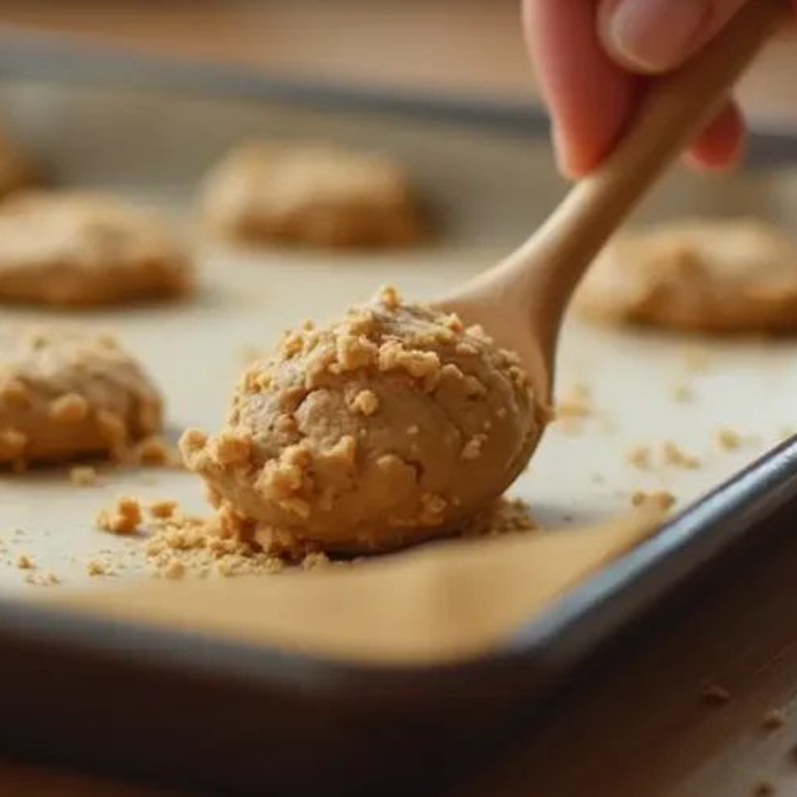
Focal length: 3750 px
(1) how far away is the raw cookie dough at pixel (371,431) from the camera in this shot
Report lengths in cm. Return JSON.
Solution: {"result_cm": 63.2}
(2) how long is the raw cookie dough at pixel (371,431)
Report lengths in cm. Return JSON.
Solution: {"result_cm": 5.9}
